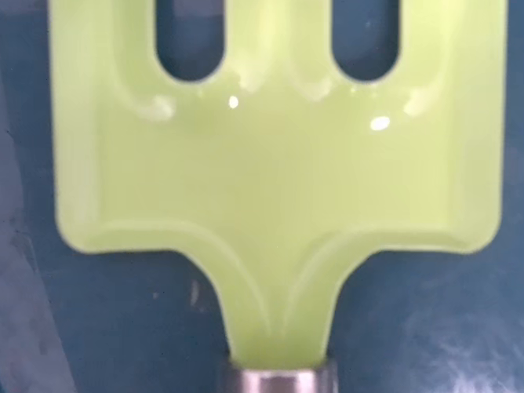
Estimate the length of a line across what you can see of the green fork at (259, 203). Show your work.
True span ≈ 7.0 cm
Edges: (56, 203), (500, 203)
Span in the image = 500 - 56 = 444 px
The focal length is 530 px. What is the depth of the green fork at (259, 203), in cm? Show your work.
Distance = focal length · true span / span in the image = 530 · 7.0 / 444 = 8.4 cm
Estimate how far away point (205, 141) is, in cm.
8.2
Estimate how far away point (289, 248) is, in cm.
8.3
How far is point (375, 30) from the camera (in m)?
0.08
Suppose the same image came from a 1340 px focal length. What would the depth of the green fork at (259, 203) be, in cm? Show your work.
Distance = focal length · true span / span in the image = 1340 · 7.0 / 444 = 21.1 cm
